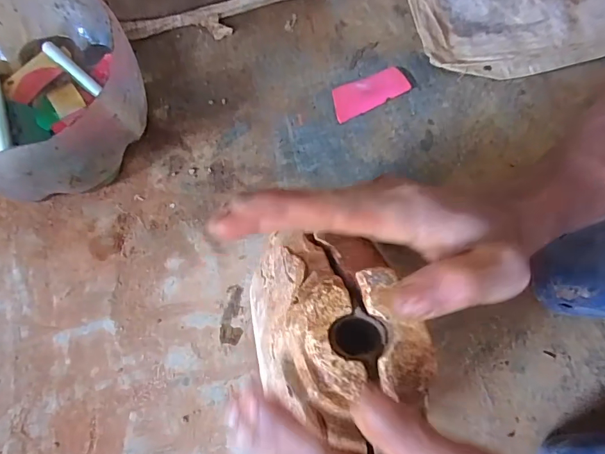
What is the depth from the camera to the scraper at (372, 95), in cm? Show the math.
Opposite edges: (334, 108), (407, 75)
Physical size across the line of sight: about 10.9 cm
Size in the image = sqrt((407 - 334)^2 + (108 - 75)^2) = 80 px
Focal length: about 400 px
Depth = focal length * physical size / size in the image = 400 * 10.9 / 80 = 54.5 cm
